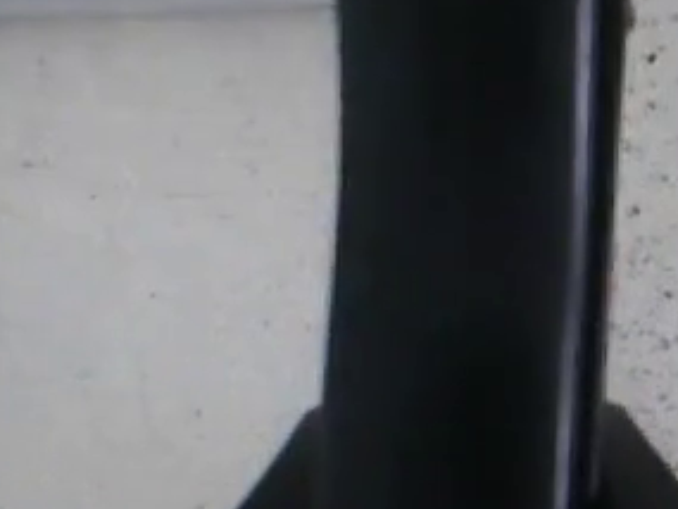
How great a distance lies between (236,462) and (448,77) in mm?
131

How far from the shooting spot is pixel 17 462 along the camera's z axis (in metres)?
0.21

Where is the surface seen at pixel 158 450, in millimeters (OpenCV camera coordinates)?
(-29, 32, 200)

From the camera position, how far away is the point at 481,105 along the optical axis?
0.07 m

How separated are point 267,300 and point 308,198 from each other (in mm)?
18

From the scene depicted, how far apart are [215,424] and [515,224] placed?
12.8cm

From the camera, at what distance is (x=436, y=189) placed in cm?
7.5

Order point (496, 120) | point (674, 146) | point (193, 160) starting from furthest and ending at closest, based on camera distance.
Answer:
point (193, 160)
point (674, 146)
point (496, 120)

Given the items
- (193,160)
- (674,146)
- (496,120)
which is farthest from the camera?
(193,160)

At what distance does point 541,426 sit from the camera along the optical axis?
0.254 feet

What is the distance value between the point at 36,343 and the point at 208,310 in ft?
0.11

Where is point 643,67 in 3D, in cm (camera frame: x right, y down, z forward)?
(4.4, -2.7, 16.4)

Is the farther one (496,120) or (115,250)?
(115,250)

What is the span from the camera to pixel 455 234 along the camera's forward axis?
7.6 cm

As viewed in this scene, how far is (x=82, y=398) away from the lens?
0.669 feet

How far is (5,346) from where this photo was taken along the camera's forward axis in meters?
0.21

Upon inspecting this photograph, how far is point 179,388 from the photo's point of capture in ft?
0.65

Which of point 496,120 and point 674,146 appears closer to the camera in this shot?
point 496,120

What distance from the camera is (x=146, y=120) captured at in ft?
0.64

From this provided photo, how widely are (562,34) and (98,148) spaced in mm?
136

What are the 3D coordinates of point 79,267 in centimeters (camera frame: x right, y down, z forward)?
(-4.3, 0.2, 20.1)
